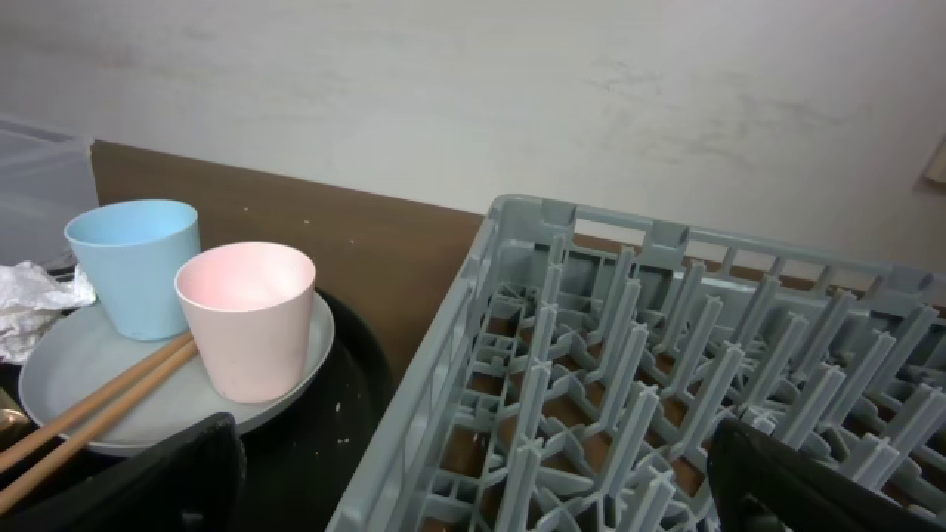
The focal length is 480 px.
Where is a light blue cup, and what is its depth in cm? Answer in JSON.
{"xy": [145, 243], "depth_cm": 30.1}
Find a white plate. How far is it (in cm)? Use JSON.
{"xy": [83, 353], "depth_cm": 32.5}
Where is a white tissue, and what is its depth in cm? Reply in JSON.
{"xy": [37, 297], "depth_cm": 32.1}
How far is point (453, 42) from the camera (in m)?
0.553
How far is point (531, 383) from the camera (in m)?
0.267
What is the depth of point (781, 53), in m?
0.484
